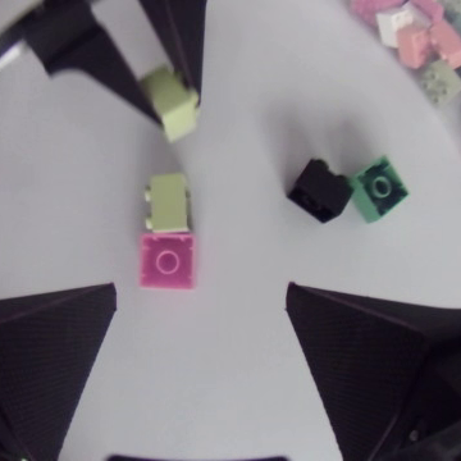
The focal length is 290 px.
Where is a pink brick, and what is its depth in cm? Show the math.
Location: (167, 270)
Endpoints: (141, 261), (192, 261)
Apparent span = 192 − 141 = 51 px
True span ≈ 3.0 cm
Depth = focal length × true span / apparent span = 290 × 3.0 / 51 = 17.1 cm
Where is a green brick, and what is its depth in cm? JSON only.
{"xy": [379, 191], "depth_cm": 16.4}
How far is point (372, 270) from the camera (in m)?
0.17
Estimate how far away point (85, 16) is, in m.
0.10
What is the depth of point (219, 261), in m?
0.18
